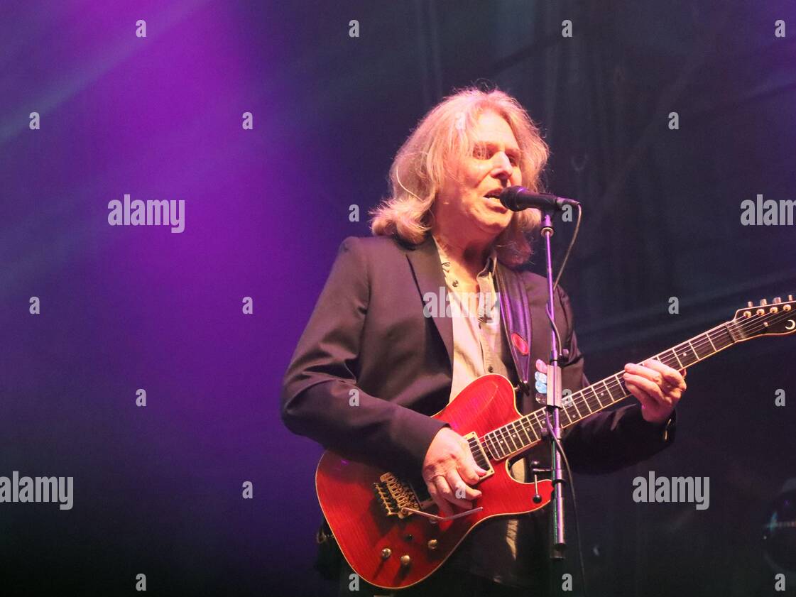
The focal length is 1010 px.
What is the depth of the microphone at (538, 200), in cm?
304.3
